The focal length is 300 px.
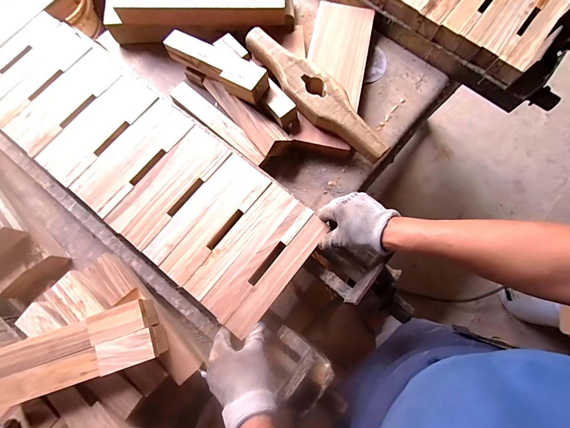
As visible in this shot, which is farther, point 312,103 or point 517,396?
point 312,103

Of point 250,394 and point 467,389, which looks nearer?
point 467,389

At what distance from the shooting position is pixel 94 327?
0.448 metres

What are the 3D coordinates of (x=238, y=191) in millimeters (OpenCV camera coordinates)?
(-88, -43, 567)

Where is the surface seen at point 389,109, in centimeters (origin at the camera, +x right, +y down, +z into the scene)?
(25.0, -25.0, 71.0)

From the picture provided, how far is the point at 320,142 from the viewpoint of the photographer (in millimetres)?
640

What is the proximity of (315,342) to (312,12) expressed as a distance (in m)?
1.203

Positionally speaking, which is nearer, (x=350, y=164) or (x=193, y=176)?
(x=193, y=176)

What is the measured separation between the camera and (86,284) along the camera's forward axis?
517 millimetres

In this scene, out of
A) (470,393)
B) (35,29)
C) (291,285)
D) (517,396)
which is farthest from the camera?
(291,285)

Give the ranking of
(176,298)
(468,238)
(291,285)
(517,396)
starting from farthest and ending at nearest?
(291,285) > (176,298) > (468,238) > (517,396)

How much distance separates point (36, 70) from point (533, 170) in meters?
1.941

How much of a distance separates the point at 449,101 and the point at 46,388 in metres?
1.857

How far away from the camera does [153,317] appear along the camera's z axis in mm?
497

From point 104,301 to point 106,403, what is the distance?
0.158 m

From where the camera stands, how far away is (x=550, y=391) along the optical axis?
224 millimetres

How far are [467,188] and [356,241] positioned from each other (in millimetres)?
1264

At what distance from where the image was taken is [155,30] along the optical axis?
69.4 centimetres

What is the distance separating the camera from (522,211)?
4.499ft

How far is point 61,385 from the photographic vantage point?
1.444ft

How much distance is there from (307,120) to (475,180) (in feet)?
3.975

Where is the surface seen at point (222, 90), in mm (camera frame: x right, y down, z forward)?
(-138, -272, 658)

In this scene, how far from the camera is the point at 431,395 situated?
30.6 centimetres
